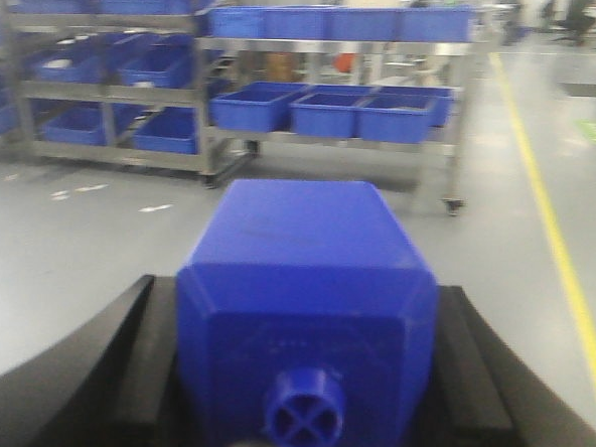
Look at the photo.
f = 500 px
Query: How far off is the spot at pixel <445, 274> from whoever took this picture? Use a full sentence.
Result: The z-distance from the camera to the spot at pixel <445, 274> is 211.3cm.
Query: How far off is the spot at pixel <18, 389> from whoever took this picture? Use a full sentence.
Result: The z-distance from the camera to the spot at pixel <18, 389> is 6.8cm.
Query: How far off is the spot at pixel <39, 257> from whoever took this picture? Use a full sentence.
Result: The z-distance from the camera to the spot at pixel <39, 257> is 223.9cm.
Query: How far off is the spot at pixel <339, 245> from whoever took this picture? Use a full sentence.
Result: The z-distance from the camera to the spot at pixel <339, 245> is 9.3cm.
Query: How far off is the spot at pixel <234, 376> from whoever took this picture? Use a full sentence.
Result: The z-distance from the camera to the spot at pixel <234, 376> is 8.2cm.
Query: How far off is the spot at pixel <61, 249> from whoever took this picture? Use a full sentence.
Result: The z-distance from the camera to the spot at pixel <61, 249> is 229.4cm.
